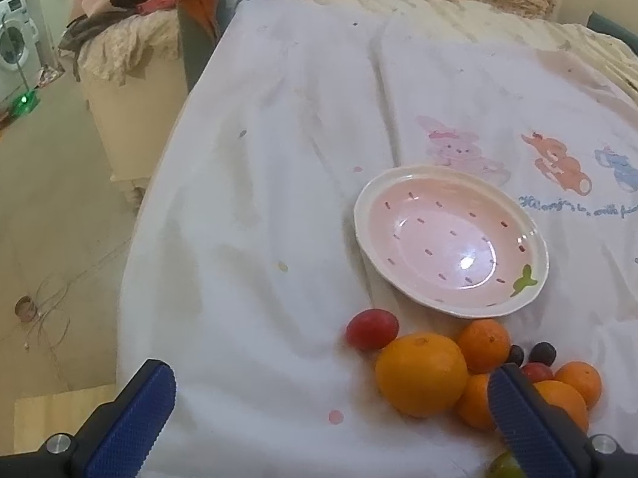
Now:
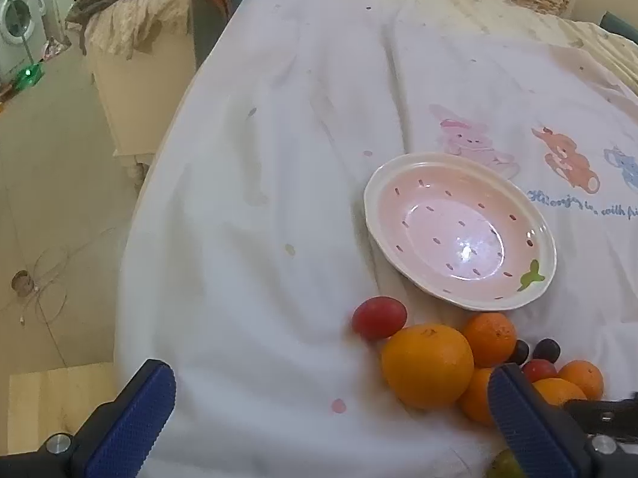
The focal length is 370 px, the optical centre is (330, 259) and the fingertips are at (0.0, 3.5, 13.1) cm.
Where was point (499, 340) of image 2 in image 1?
[492, 346]
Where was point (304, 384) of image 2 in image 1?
[301, 396]
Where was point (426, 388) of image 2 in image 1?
[421, 396]
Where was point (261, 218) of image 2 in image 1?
[254, 237]
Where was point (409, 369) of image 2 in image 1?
[403, 378]
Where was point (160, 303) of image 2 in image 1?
[158, 322]
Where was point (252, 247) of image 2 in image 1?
[246, 265]
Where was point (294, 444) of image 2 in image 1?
[291, 454]
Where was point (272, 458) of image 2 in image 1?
[271, 469]
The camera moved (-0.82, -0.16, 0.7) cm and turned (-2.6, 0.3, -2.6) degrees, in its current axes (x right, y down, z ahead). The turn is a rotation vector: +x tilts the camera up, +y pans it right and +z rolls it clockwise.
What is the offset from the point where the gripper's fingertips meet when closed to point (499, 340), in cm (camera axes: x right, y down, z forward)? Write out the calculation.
Same point in image 1: (492, 346)
Lens distortion: too large to triangulate
Depth: about 25.1 cm
Right of the camera: about 12.6 cm
Down from the camera: about 6.0 cm
From the fingertips = (right, down, depth) - fingertips = (12.6, 6.0, 25.1) - (0.0, 3.5, 13.1) = (12.6, 2.5, 12.0) cm
Between the fingers? no
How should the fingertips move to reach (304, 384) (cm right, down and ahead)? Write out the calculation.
Same point in image 1: (301, 396)
Lens distortion: too large to triangulate
Depth: about 23.2 cm
Right of the camera: about -1.7 cm
Down from the camera: about 8.2 cm
From the fingertips = (right, down, depth) - fingertips = (-1.7, 8.2, 23.2) - (0.0, 3.5, 13.1) = (-1.7, 4.7, 10.1) cm
Between the fingers? no
